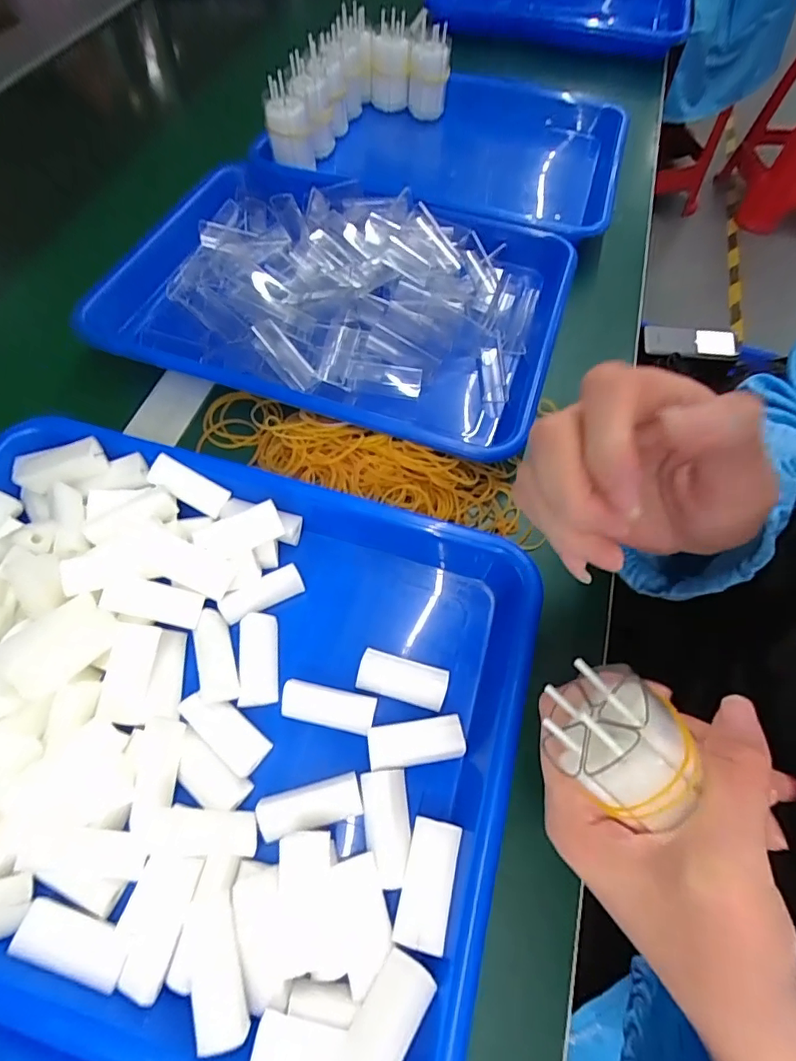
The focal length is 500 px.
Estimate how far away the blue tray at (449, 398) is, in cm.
38.9
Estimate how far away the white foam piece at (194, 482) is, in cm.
29.0
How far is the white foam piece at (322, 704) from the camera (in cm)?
24.6
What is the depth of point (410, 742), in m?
0.23
